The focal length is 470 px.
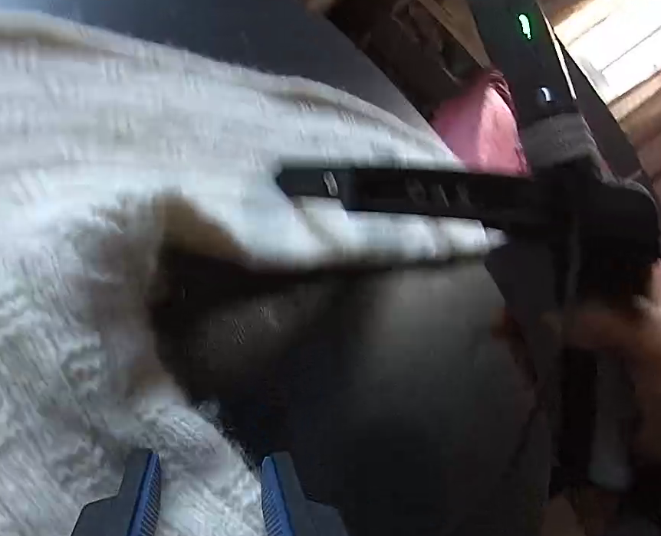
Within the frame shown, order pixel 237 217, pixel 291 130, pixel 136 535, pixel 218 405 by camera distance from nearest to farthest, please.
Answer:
1. pixel 136 535
2. pixel 218 405
3. pixel 237 217
4. pixel 291 130

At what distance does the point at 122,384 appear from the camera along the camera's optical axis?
0.387ft

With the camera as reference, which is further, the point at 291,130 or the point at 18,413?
the point at 291,130

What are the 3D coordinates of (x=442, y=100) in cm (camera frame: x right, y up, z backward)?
(66.0, 93.7, -250.3)

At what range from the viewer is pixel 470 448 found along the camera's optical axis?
0.237 meters

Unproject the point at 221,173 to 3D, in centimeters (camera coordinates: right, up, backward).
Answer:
(-4.6, 4.2, -20.1)

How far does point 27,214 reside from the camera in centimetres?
12.0

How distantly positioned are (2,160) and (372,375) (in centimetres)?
17.2

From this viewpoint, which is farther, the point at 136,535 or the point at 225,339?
the point at 225,339

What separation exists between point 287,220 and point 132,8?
6.75 inches

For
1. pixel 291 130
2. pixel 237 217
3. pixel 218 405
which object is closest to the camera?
pixel 218 405

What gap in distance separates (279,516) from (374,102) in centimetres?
37.1

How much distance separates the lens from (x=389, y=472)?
0.185m

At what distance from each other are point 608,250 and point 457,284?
156 millimetres

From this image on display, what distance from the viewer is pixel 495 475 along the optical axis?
24.5 centimetres

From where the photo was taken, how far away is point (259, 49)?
0.310 meters

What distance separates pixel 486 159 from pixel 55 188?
103.1 centimetres

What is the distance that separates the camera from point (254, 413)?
15.1 cm

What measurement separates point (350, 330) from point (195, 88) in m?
0.142

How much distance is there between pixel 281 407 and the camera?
161 mm

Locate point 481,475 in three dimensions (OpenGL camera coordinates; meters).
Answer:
(0.089, -0.108, -0.235)

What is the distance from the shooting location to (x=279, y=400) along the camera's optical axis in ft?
0.533
